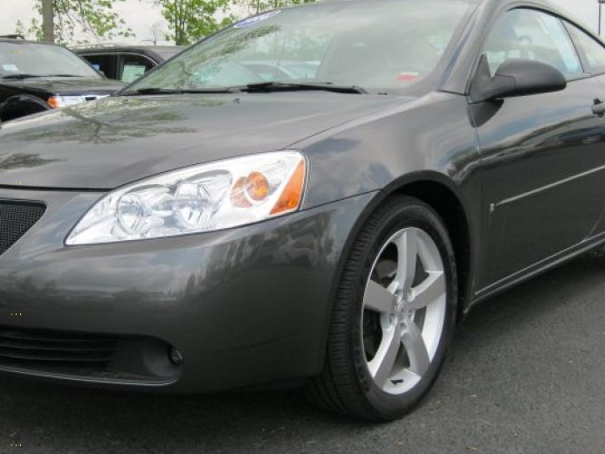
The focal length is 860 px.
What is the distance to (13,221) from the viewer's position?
2.43 meters

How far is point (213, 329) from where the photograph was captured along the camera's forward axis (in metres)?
2.29

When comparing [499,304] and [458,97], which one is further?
[499,304]

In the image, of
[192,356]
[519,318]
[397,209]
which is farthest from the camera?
[519,318]

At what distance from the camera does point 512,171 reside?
331cm

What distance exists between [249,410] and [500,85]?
149 centimetres

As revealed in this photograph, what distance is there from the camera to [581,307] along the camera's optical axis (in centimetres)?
421

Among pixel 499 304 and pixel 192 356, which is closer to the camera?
pixel 192 356

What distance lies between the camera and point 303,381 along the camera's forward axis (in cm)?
256

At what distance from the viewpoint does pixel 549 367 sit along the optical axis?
11.0ft

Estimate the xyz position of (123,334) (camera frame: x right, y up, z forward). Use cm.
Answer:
(-47, -29, 229)

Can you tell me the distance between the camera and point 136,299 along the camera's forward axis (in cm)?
225

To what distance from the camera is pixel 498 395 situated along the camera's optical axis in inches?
120

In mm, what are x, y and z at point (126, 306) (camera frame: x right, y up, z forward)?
(-461, -209, 2256)

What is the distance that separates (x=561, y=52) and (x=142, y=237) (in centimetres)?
259

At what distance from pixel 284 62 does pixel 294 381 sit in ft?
5.20

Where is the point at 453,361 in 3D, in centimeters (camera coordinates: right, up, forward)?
(59, -53, 342)

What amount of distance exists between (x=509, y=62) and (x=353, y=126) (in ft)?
2.89

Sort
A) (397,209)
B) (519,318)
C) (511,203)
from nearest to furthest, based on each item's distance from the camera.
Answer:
(397,209) < (511,203) < (519,318)

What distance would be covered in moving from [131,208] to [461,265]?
1333 mm

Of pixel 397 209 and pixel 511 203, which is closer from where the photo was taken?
pixel 397 209

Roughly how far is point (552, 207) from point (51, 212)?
215cm

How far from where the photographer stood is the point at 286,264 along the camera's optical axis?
2.37 m
